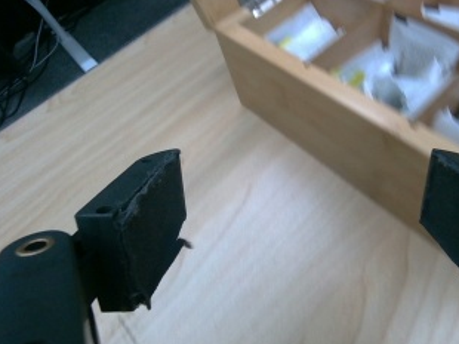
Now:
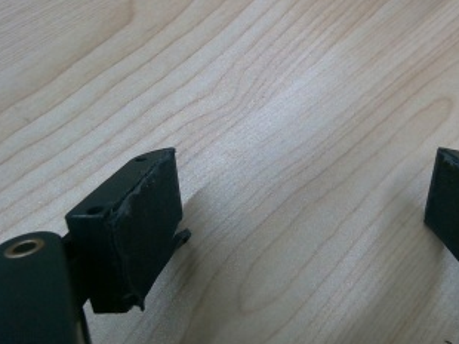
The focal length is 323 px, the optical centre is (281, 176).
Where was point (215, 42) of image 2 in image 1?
out of view
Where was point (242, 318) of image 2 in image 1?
out of view
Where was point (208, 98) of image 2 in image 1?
out of view
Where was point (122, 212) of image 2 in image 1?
on the gripper
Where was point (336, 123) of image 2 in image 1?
out of view
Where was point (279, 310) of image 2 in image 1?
out of view
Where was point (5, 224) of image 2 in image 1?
out of view
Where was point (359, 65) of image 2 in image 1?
out of view
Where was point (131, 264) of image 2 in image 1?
on the gripper
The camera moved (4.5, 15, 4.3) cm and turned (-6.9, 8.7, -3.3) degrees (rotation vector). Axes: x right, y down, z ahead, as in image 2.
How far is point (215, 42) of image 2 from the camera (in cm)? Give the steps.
In image 1: out of view, so can't triangulate
Estimated depth ≈ 13.2 cm
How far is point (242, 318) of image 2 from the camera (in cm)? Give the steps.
In image 1: out of view, so can't triangulate
Estimated depth ≈ 8.9 cm
